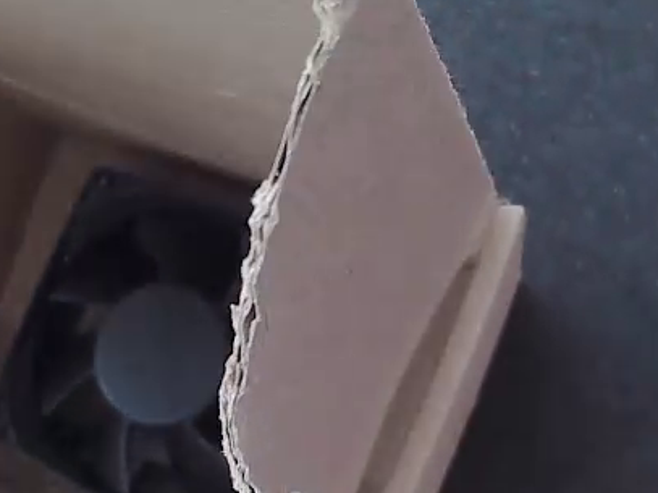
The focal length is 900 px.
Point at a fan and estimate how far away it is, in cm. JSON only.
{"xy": [138, 375], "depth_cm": 27.4}
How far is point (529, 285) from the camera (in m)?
0.262
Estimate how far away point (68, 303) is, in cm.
28.7
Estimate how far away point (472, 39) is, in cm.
26.6
